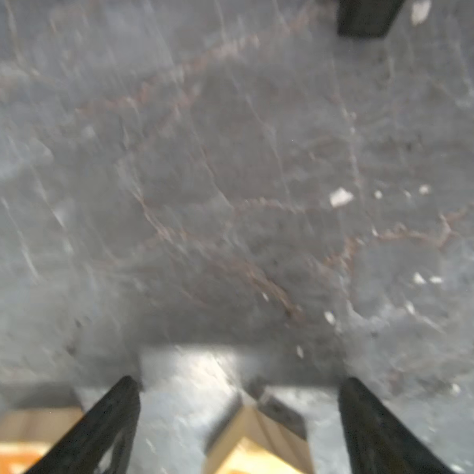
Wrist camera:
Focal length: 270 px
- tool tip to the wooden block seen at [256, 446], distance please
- 1.6 cm
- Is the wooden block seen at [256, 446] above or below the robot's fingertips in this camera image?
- below
